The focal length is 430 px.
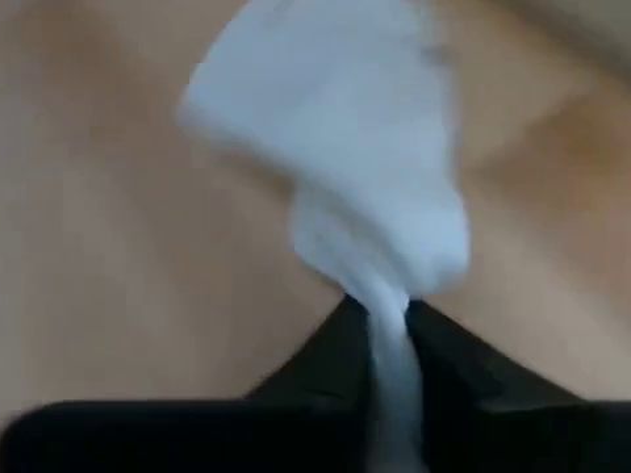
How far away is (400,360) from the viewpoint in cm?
9.3

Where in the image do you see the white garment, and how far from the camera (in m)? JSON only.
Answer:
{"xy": [385, 326], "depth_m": 0.096}

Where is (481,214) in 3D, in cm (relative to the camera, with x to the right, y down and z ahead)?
(4.7, -0.6, 11.6)

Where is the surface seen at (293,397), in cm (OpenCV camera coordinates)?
(-0.3, 2.2, 5.8)

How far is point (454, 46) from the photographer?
13.1cm

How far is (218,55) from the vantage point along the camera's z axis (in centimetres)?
14.2

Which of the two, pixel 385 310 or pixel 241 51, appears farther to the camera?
pixel 241 51

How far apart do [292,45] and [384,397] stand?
10.6cm

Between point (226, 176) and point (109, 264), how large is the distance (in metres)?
0.04

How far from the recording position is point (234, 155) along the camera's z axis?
5.26 inches

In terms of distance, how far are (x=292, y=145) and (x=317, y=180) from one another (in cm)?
1.4

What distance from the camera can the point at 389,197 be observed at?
113mm

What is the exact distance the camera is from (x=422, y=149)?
118 mm

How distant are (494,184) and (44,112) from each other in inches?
6.01

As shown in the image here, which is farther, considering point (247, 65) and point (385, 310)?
point (247, 65)

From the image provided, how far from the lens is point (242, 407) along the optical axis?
3.5 cm

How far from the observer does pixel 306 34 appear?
13.4 centimetres
